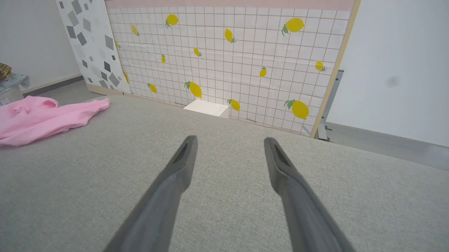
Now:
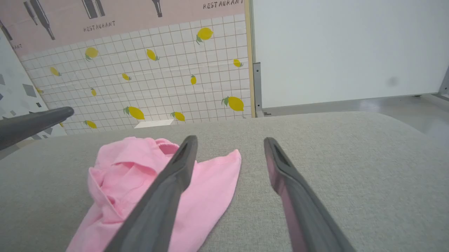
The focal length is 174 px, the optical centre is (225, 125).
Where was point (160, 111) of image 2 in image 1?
[217, 95]
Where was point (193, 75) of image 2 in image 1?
[264, 67]
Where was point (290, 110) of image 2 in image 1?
[358, 133]
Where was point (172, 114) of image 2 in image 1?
[228, 100]
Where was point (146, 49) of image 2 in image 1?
[226, 28]
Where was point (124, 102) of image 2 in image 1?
[187, 76]
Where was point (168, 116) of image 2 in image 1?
[224, 101]
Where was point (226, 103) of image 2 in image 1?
[289, 106]
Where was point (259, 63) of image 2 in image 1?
[341, 72]
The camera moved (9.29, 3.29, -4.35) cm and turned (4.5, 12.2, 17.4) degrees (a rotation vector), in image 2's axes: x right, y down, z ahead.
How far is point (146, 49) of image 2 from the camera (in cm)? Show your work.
Match in image 1: (226, 28)
Lens distortion: small
Without the rotation = (226, 28) rotated by (-4.5, -12.2, -17.4) degrees = (162, 51)
Parallax in x = 162 - 146 = 16 px
Pixels from centre = 162 - 225 = -63 px
Depth = (focal length × move right - pixels from centre × move ahead) / parallax = (174 × 9.29 - (-63) × (-4.35)) / 16 = (1616.46 - 274.05) / 16 = 1342.41 / 16 = 83.9 cm
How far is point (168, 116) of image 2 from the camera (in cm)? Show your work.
Match in image 1: (224, 101)
Lens distortion: small
Without the rotation = (224, 101) rotated by (-4.5, -12.2, -17.4) degrees = (182, 121)
Parallax in x = 182 - 168 = 14 px
Pixels from centre = 182 - 225 = -43 px
Depth = (focal length × move right - pixels from centre × move ahead) / parallax = (174 × 9.29 - (-43) × (-4.35)) / 14 = (1616.46 - 187.05) / 14 = 1429.41 / 14 = 102.1 cm
